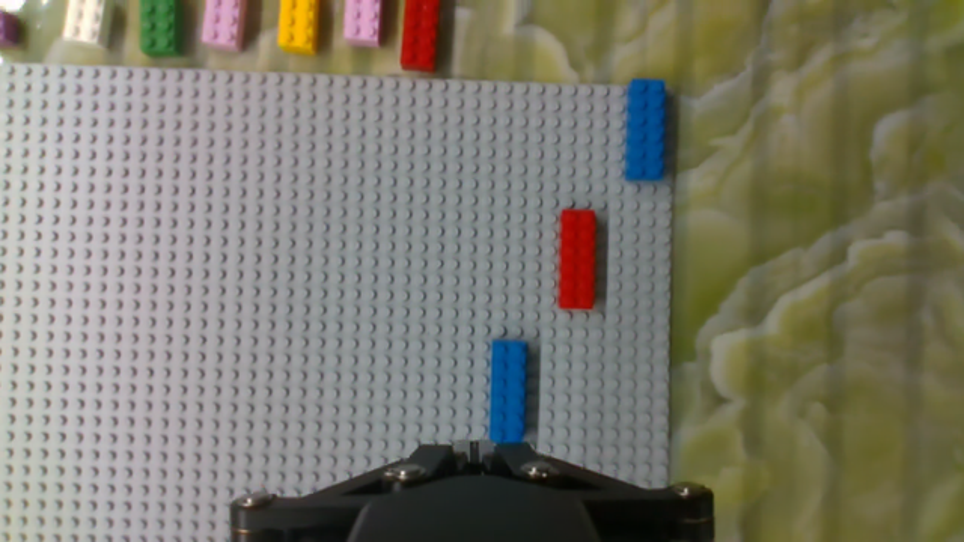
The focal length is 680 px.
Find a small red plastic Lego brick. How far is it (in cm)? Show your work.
Position in the image: (577, 231)
Opposite edges: (576, 307), (579, 210)
Apparent size = sqrt((579 - 576)^2 + (307 - 210)^2) = 97 px
Actual size: about 4.7 cm
Depth = focal length * actual size / apparent size = 680 * 4.7 / 97 = 32.9 cm
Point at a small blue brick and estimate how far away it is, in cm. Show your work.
Position in the image: (648, 91)
Opposite edges: (644, 180), (647, 81)
Apparent size = sqrt((647 - 644)^2 + (180 - 81)^2) = 99 px
Actual size: about 4.7 cm
Depth = focal length * actual size / apparent size = 680 * 4.7 / 99 = 32.3 cm
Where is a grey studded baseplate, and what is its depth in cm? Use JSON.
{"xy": [279, 234], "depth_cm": 32.8}
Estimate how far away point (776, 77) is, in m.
0.340
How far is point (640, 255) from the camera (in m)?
0.332
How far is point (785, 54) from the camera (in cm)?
34.1
